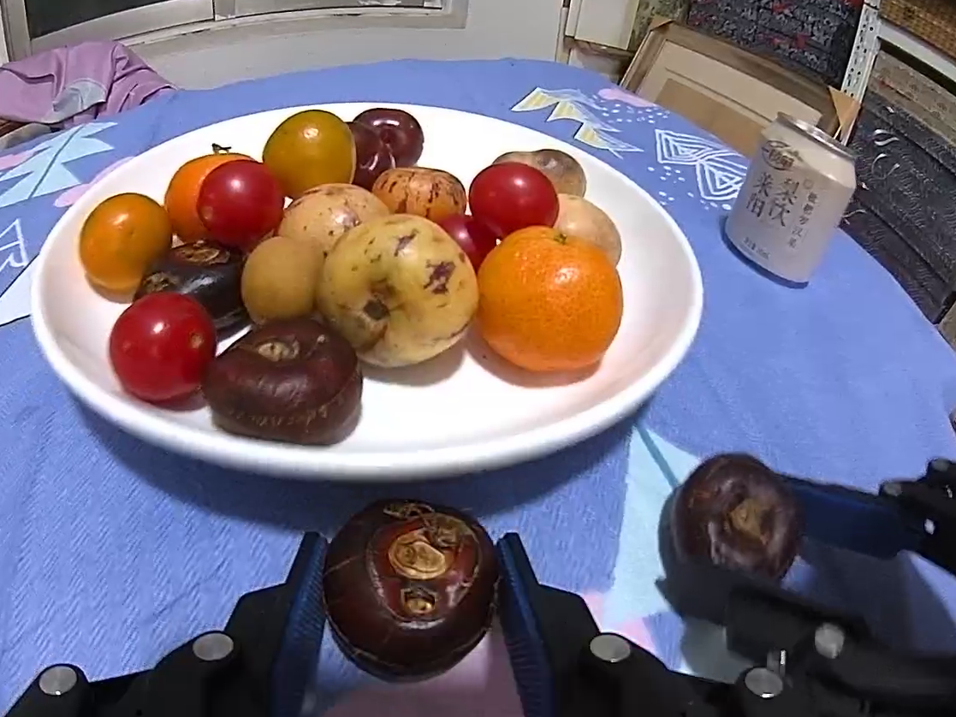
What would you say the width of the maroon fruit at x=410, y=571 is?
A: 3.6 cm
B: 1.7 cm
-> A
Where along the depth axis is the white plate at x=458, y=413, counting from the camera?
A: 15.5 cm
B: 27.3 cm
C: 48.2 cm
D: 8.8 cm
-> A
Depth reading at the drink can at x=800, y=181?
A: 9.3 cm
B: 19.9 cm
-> B
